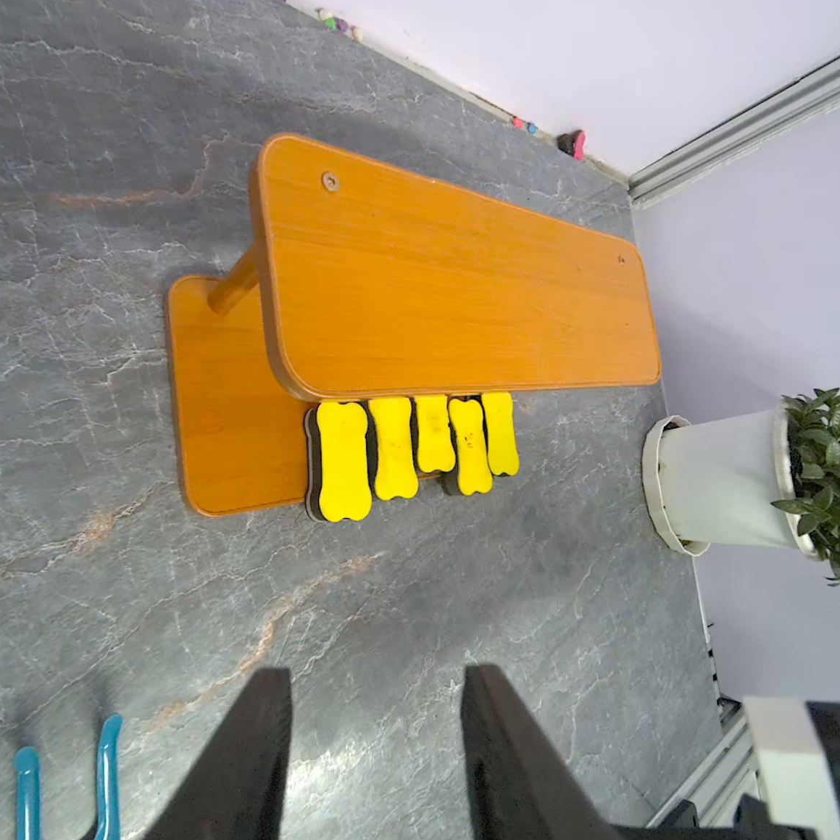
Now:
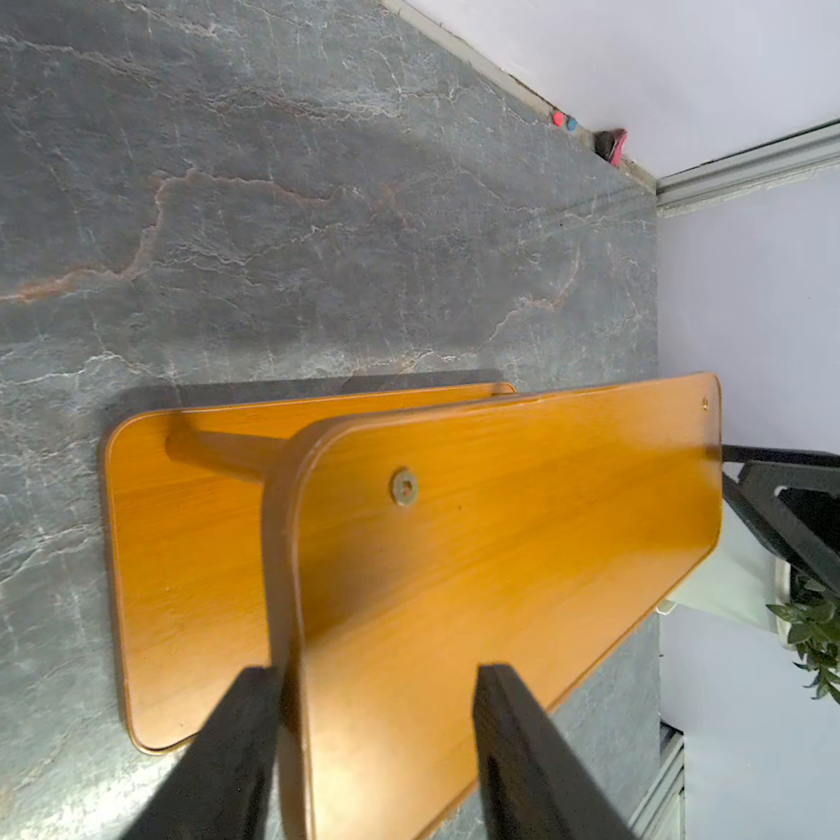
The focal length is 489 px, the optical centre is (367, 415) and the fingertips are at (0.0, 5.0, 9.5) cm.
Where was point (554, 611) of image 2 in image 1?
[466, 322]
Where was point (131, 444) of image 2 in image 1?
[185, 293]
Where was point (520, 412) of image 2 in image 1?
[418, 181]
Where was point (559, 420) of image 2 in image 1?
[455, 202]
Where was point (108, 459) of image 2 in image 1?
[170, 300]
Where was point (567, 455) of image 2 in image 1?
[465, 228]
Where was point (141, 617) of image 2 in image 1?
[193, 412]
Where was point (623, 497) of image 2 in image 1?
[532, 285]
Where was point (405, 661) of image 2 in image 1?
[336, 280]
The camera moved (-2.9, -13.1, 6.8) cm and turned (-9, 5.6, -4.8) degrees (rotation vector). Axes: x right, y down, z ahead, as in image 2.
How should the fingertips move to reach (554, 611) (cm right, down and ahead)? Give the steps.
Same point in image 1: (466, 322)
Lens distortion: small
Corrected for the turn = (466, 322) rotated by (9, -5.6, 4.8) degrees = (431, 249)
Disparity in y = 249 - 611 = -362 px
Pixels from centre = 249 - 415 = -166 px
Depth = (focal length × move down - pixels from centre × move ahead) / disparity = (489 × (-13.1) - (-166) × 6.8) / (-362) = (-6405.9 - (-1128.8)) / (-362) = -5277.1 / (-362) = 14.6 cm
Right of the camera ≈ 5.6 cm
Down from the camera ≈ 5.5 cm
Offset = (right, down, depth) - fingertips = (5.6, 5.5, 14.6) - (0.0, 5.0, 9.5) = (5.6, 0.5, 5.1) cm
Between the fingers? no
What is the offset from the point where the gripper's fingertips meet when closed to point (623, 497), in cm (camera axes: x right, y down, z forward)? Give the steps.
Same point in image 1: (532, 285)
Lens distortion: small
Corrected for the turn = (532, 285) rotated by (9, -5.6, 4.8) degrees = (501, 217)
Disparity in y = 217 - 497 = -280 px
Pixels from centre = 217 - 415 = -198 px
Depth = (focal length × move down - pixels from centre × move ahead) / disparity = (489 × (-13.1) - (-198) × 6.8) / (-280) = (-6405.9 - (-1346.4)) / (-280) = -5059.5 / (-280) = 18.1 cm
Right of the camera ≈ 9.5 cm
Down from the camera ≈ 2.8 cm
Offset = (right, down, depth) - fingertips = (9.5, 2.8, 18.1) - (0.0, 5.0, 9.5) = (9.5, -2.2, 8.6) cm
Between the fingers? no
